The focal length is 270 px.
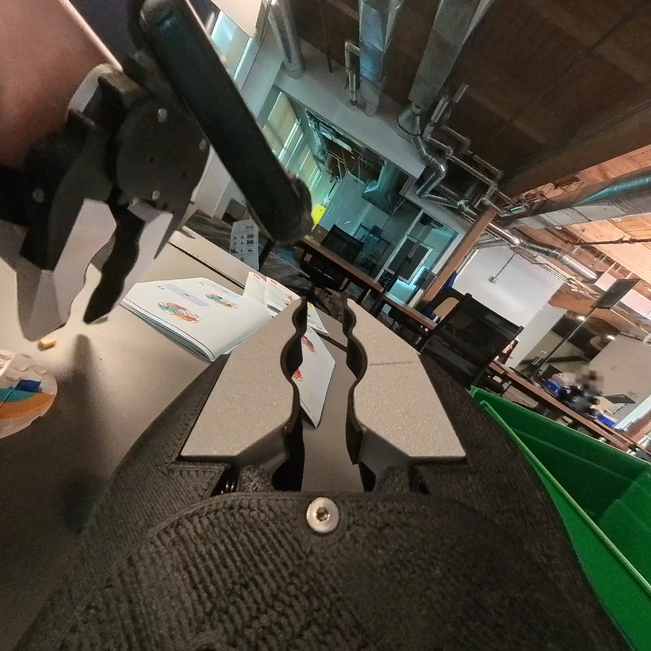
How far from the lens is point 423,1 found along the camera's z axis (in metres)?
2.88

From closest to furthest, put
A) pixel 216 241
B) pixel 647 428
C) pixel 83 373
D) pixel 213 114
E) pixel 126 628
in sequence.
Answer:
pixel 126 628
pixel 213 114
pixel 83 373
pixel 216 241
pixel 647 428

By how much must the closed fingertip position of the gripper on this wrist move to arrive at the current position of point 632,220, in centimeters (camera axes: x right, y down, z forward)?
(403.0, -136.4, 343.2)

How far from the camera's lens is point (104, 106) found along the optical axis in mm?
115

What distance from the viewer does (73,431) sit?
0.14 meters

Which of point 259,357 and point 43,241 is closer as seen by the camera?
point 259,357

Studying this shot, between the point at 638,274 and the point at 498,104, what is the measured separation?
3.81m

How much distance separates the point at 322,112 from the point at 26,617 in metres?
5.79

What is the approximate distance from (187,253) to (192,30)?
1.349 ft

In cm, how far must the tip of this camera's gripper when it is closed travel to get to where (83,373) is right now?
16.0

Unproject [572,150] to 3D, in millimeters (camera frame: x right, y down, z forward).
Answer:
(2661, -1884, 2938)

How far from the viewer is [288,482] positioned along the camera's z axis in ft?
0.61

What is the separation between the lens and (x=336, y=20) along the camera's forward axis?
3.50 metres

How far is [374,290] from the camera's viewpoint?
92.20 inches

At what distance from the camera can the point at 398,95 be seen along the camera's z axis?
4220 mm

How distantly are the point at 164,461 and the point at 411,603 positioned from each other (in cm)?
5.5

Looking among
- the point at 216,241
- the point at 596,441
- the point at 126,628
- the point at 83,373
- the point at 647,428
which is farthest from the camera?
the point at 647,428

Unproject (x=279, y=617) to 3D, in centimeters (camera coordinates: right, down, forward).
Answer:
(-0.7, 4.2, 3.9)

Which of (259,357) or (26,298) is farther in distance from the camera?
(26,298)

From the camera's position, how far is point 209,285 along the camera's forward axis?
1.313ft

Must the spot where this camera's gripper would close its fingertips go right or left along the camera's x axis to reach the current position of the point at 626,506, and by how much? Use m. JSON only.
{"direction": "right", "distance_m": 0.325}

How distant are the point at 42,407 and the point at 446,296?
2.66 meters

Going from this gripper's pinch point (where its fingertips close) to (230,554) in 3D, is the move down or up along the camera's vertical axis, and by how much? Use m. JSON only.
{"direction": "down", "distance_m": 0.052}

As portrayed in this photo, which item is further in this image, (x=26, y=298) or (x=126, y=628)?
(x=26, y=298)

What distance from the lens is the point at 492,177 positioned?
4547 millimetres

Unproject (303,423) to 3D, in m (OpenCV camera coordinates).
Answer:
(-0.020, 0.090, 0.249)

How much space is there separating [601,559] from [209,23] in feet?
3.28
